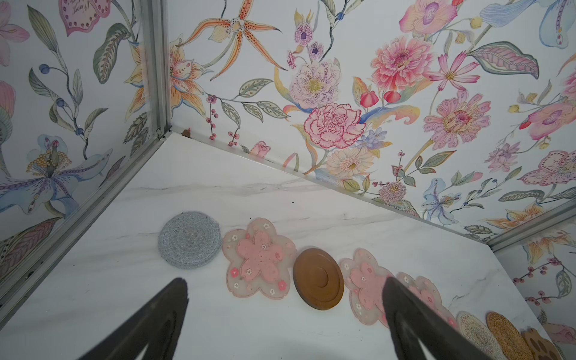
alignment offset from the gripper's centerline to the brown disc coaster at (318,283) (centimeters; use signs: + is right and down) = 7.1, 27.2
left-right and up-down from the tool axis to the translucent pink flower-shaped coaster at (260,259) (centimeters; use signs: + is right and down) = -4.4, 22.9
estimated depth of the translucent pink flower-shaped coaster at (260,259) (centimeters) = 39.9
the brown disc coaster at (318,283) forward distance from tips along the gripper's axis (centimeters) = 20.8
